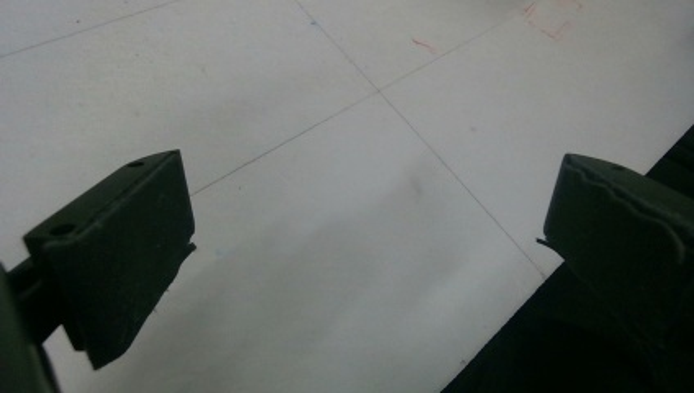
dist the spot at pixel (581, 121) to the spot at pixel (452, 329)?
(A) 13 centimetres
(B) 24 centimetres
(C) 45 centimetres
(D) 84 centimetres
A
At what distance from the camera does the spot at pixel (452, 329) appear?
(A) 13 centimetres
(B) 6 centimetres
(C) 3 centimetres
A
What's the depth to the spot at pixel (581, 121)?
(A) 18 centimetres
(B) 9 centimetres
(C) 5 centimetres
A
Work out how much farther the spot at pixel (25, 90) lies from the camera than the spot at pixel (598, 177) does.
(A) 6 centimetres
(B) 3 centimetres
A
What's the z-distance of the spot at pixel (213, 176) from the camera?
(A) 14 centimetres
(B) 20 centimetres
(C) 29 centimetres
A
